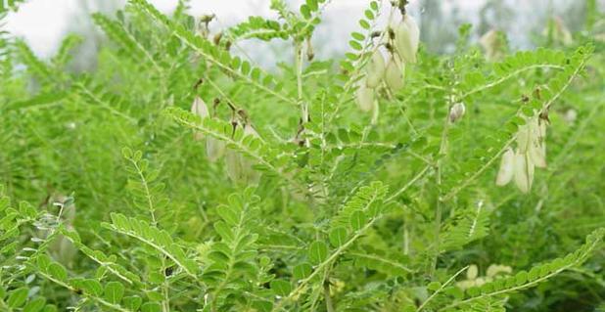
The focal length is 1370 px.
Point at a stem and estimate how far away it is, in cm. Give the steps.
Location: (440, 189)
Edge pixels: (432, 275), (451, 101)
Apparent size = sqrt((451 - 432)**2 + (275 - 101)**2) = 175 px
Real size ~ 9.0 cm
Distance from the camera = focal length * real size / apparent size = 1370 * 9.0 / 175 = 70.5 cm
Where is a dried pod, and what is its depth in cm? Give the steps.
Location: (407, 38)
Edge pixels: (407, 14), (407, 62)
Apparent size = 62 - 14 = 48 px
Real size ~ 2.5 cm
Distance from the camera = focal length * real size / apparent size = 1370 * 2.5 / 48 = 71.4 cm
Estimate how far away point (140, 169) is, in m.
0.62
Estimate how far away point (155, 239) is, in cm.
57.3
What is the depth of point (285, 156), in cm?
65.4
